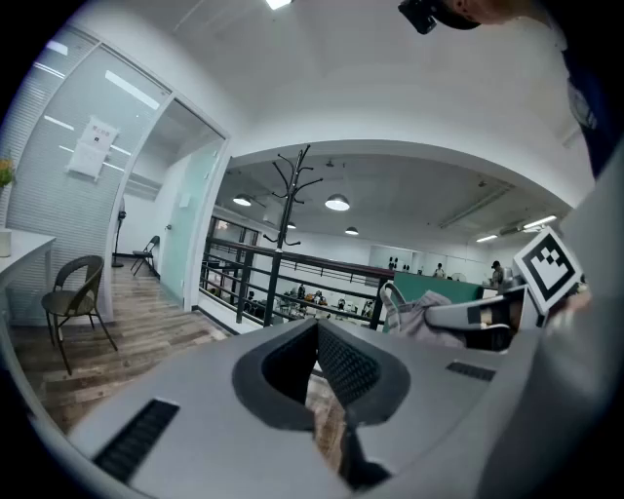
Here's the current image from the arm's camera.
Determine the distance from the point at [199, 258] to the point at [354, 126]. Measure in cm.
230
The point at [354, 126]: more than 60 cm from the lens or not?
yes
Could you figure out which of the point at [199, 258] and the point at [314, 279] is farther away?
point at [314, 279]
Please tell me whether the point at [191, 295] or the point at [347, 173] is farther from the camera.
point at [347, 173]
Going by depth from the camera, is the point at [299, 274] the nearer one relative to the point at [274, 155]?
no
